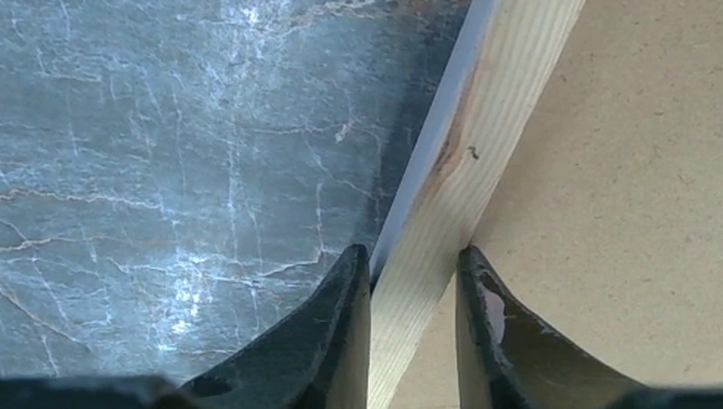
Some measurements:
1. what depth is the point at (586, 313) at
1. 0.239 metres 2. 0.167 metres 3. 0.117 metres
2.
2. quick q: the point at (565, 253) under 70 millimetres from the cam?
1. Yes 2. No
2.
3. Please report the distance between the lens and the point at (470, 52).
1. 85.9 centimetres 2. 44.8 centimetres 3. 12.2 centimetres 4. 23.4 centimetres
3.
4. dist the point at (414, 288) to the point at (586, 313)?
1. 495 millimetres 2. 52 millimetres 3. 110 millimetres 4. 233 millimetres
2.
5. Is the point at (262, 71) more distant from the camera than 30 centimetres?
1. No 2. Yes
1.
